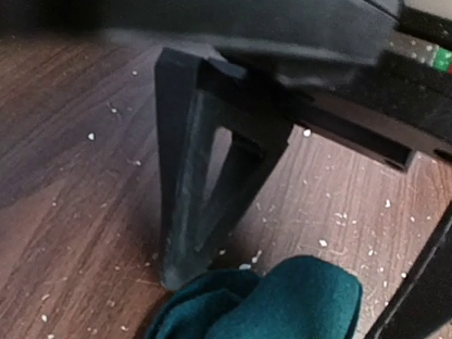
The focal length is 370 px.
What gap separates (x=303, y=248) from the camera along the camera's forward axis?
0.526ft

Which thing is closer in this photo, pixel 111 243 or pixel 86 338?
pixel 86 338

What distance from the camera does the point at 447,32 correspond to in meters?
0.07

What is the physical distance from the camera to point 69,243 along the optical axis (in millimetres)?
126

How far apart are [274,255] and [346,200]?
0.06m

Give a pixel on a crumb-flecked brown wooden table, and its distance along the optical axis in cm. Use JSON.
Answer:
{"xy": [0, 205], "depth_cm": 12.5}

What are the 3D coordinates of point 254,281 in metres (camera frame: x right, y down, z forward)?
(0.011, 0.043, 0.136)

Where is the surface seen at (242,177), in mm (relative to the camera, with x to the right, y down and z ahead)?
(6, 3, 131)

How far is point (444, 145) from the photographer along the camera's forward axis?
2.54 inches

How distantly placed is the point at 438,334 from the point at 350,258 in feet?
0.22

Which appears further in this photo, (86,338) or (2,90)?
(2,90)

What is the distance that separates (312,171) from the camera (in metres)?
0.20

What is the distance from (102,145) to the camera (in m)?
0.16

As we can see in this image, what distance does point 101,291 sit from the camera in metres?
0.12

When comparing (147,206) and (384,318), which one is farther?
(147,206)

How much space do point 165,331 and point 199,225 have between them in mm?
39

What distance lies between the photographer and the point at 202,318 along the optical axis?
0.374 feet

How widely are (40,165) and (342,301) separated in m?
0.13
